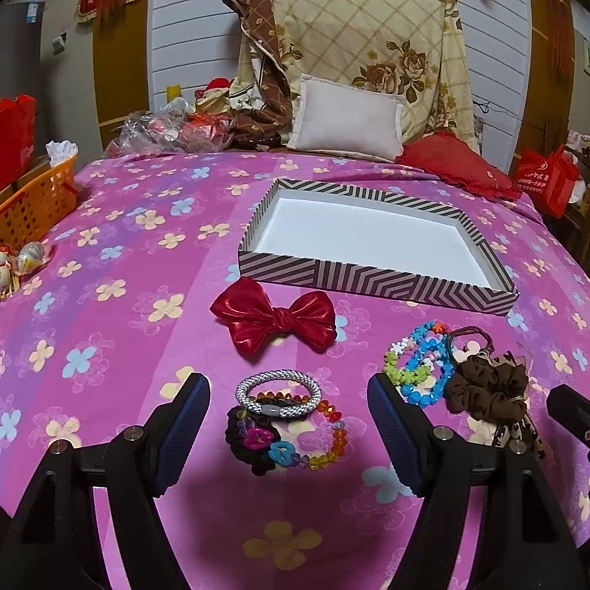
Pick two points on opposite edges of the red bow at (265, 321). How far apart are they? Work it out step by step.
Real size ≈ 11.0 cm
Opposite edges: (210, 311), (336, 335)
Size in the image = √((336 − 210)² + (335 − 311)²) = 128 px
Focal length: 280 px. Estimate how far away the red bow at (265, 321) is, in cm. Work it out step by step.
Depth = focal length × real size / size in the image = 280 × 11.0 / 128 = 24.1 cm
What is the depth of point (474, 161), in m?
0.63
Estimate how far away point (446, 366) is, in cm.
21.3
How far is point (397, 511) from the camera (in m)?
0.14
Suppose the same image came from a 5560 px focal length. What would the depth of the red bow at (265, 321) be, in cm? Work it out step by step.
Depth = focal length × real size / size in the image = 5560 × 11.0 / 128 = 477.8 cm
